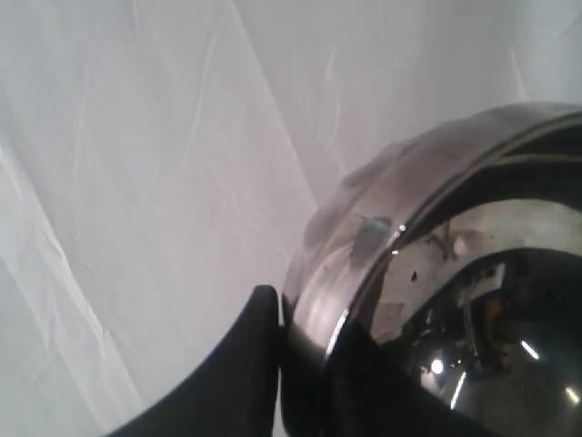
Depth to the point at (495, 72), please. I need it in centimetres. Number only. 45.6
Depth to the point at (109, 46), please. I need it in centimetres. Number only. 43.1
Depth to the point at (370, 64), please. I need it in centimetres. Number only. 44.5
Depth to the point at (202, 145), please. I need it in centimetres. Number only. 46.0
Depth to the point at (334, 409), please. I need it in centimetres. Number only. 7.7
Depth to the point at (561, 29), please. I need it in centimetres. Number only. 44.4
